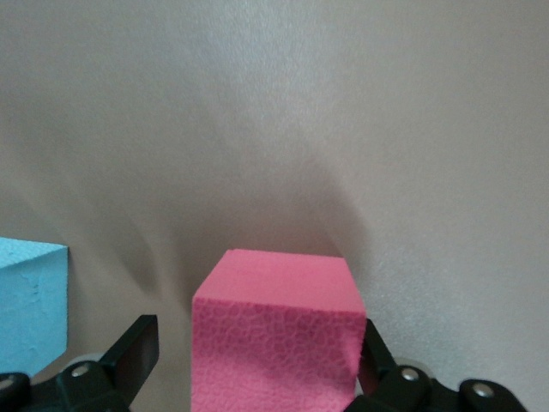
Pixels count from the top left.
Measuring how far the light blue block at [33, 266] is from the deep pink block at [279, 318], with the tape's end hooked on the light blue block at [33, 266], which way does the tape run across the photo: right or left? right
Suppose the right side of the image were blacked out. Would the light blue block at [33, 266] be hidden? no
